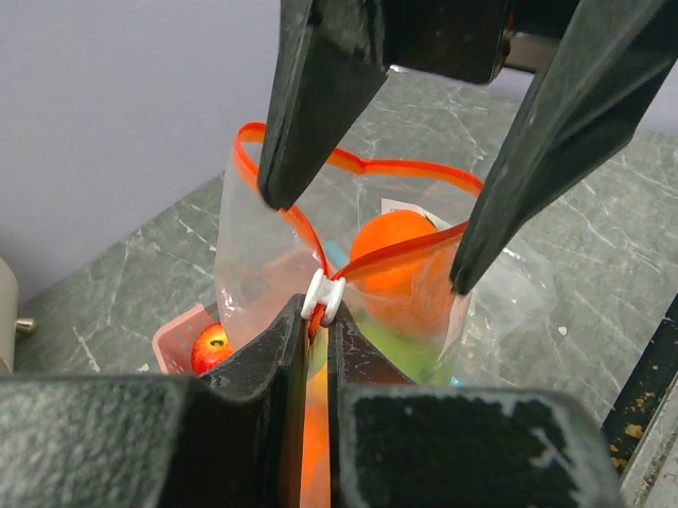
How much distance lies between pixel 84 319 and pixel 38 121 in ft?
0.917

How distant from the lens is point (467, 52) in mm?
134

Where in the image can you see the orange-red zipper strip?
(403, 247)

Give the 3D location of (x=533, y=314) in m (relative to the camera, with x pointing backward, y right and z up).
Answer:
(-0.475, 0.225, -0.067)

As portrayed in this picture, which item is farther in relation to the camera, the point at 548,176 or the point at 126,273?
the point at 126,273

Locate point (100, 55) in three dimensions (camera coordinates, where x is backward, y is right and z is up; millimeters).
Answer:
(-567, -329, 279)

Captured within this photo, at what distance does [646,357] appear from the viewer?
0.434 m

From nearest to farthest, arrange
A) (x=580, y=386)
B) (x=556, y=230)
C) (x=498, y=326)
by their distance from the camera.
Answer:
(x=580, y=386) → (x=498, y=326) → (x=556, y=230)

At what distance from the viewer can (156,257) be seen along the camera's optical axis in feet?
2.171

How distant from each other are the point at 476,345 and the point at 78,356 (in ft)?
1.686

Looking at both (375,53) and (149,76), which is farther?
(149,76)

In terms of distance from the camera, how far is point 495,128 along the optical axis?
2.416ft

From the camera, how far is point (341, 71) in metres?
0.125

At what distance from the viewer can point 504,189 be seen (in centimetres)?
9.2

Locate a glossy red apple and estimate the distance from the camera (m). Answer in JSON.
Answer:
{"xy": [210, 347], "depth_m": 0.435}

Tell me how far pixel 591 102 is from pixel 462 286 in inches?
1.96

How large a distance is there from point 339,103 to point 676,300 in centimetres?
51.8

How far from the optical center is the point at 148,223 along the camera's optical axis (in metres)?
0.726

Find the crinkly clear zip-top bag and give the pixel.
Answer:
[265, 265]

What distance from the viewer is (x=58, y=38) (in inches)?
20.73
